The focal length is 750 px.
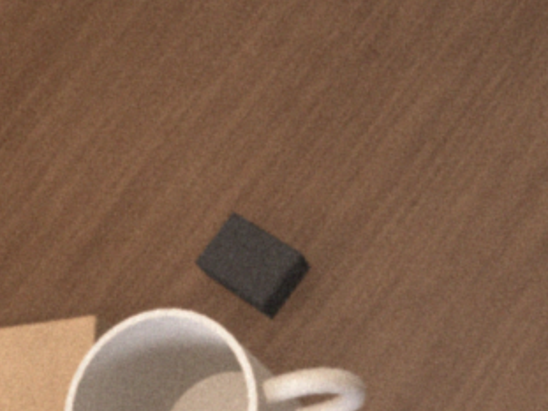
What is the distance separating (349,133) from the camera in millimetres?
447

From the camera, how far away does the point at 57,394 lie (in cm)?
36.7

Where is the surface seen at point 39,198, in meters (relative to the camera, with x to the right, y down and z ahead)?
(-0.156, -0.005, 0.489)

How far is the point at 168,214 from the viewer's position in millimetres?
456

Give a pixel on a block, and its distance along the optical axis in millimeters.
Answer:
(252, 265), 400 millimeters

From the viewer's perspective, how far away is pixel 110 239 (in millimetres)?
459

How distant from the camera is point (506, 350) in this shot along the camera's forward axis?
370 mm

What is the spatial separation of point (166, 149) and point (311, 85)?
0.098 metres

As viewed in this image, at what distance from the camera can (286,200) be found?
0.438 m

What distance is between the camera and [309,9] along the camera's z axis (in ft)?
1.627

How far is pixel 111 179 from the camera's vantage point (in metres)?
0.479

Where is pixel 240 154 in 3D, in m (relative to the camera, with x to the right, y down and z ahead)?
(-0.021, -0.031, 0.461)
